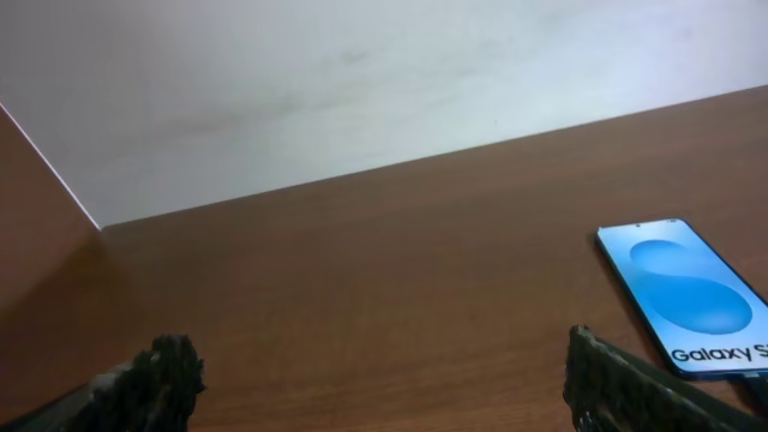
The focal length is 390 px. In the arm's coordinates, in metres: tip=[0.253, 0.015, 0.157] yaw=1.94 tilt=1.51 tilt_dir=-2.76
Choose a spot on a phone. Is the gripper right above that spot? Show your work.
Phone: at (702, 310)
Spot straight below the gripper: below the image
Error right in the image ≈ 0.192 m
Error up in the image ≈ 0.135 m
Image right, in the arm's axes = (cos(yaw), sin(yaw)) = (cos(1.94), sin(1.94)) = (-0.361, 0.933)
Image up, in the arm's axes = (-sin(yaw), cos(yaw)) = (-0.933, -0.361)
Move = error right × image right + error up × image up = 0.192 × (-0.361, 0.933) + 0.135 × (-0.933, -0.361) = (-0.195, 0.130) m
Goal = tip + move = (0.253, 0.015) + (-0.195, 0.130) = (0.058, 0.145) m
Distance to move = √((-0.195)² + 0.130²) = 0.234 m
Lined up (within 0.02 m)? 0.234 ≥ 0.02, so no
